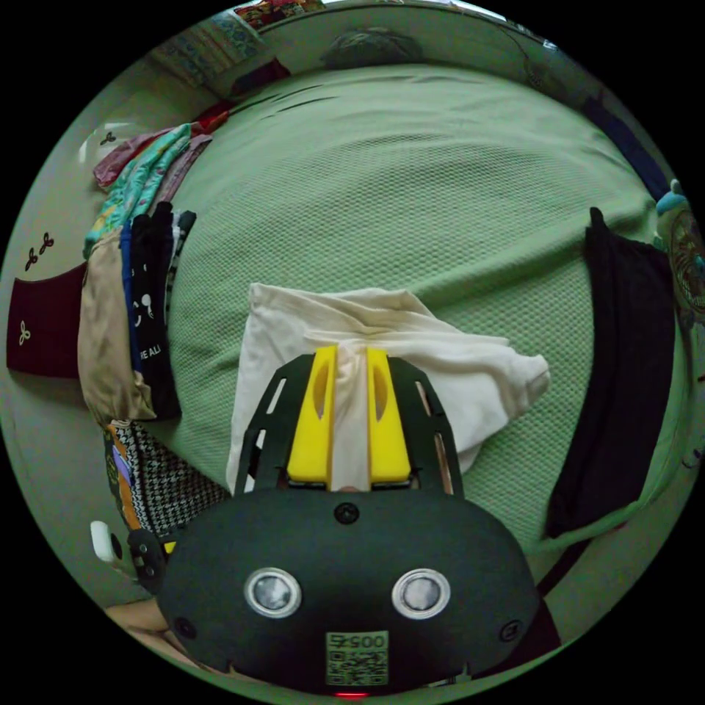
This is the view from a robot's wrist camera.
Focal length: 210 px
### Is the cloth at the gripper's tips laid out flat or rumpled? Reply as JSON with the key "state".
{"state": "rumpled"}

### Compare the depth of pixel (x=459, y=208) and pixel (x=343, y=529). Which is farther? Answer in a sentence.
Of pixel (x=459, y=208) and pixel (x=343, y=529), the one sitting further away is pixel (x=459, y=208).

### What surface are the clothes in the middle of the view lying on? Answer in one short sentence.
They are lying on a bed with a green textured cover.

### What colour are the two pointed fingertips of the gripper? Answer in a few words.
Bright yellow

